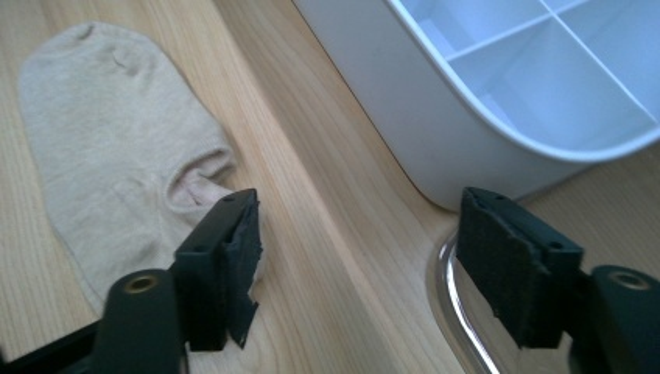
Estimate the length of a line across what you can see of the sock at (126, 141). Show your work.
Actual span ≈ 8.6 cm
Endpoints: (43, 197), (193, 96)
Span in pixels = √((193 - 43)² + (197 - 96)²) = 181 px
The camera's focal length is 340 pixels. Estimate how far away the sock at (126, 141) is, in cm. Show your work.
Distance from the camera = focal length × actual span / span in pixels = 340 × 8.6 / 181 = 16.2 cm
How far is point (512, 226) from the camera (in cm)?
7.7
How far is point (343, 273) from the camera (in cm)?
15.9
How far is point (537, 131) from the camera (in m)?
0.174
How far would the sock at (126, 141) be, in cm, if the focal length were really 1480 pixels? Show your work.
Distance from the camera = focal length × actual span / span in pixels = 1480 × 8.6 / 181 = 70.3 cm
